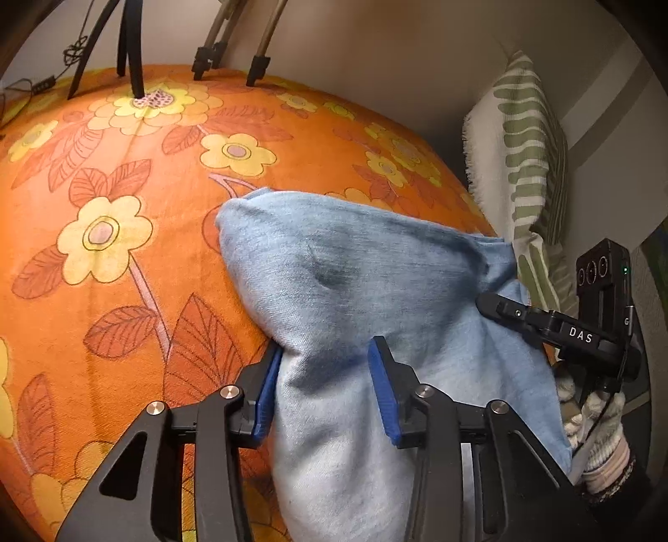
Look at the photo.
### What's the as-the-crow-flies distance from pixel (328, 353) to the pants at pixel (351, 292)?
31 millimeters

### What's the as-the-crow-flies distance from pixel (383, 137) to the orange bedspread at pixel (125, 209)?
399 millimeters

### What's the as-the-crow-flies distance from the pillow at pixel (518, 150) to pixel (527, 340)?
496 millimeters

### What's the as-the-crow-flies distance from pixel (143, 228) to pixel (512, 312)?
260 millimeters

### What's the as-the-crow-flies distance from pixel (320, 178) to pixel (302, 135)?
82 millimeters

### whats closer to the camera pixel (512, 312) or the pants at pixel (351, 292)
the pants at pixel (351, 292)

